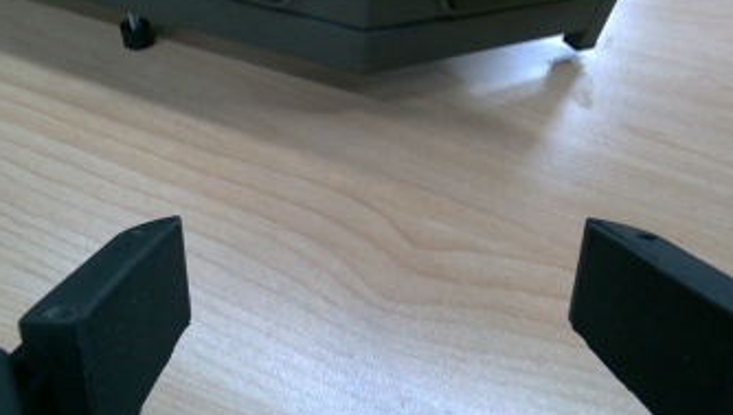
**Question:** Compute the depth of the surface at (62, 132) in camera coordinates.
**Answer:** From the viewpoint of this photo, the surface at (62, 132) is 7.9 inches away.

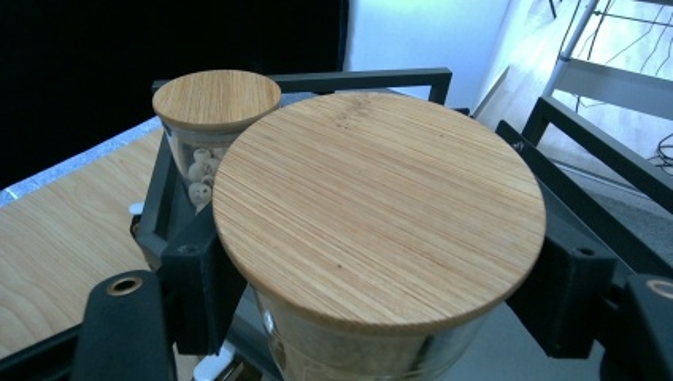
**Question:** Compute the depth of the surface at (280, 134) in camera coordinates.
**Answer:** From the viewpoint of this photo, the surface at (280, 134) is 2.8 inches away.

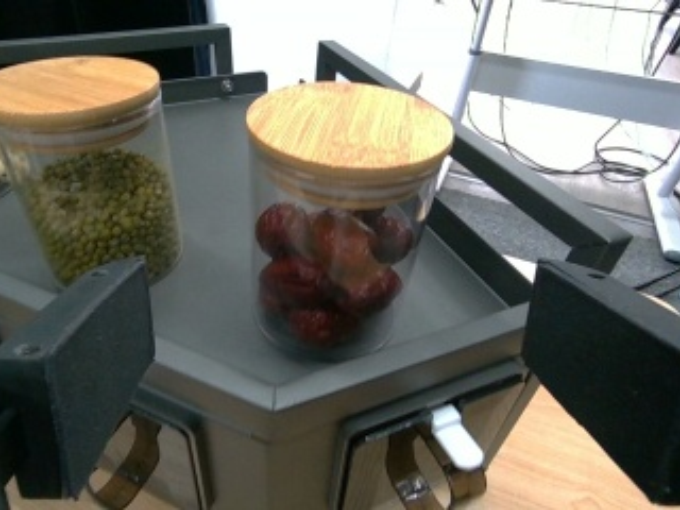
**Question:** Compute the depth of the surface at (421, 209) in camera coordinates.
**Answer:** From the viewpoint of this photo, the surface at (421, 209) is 5.9 inches away.

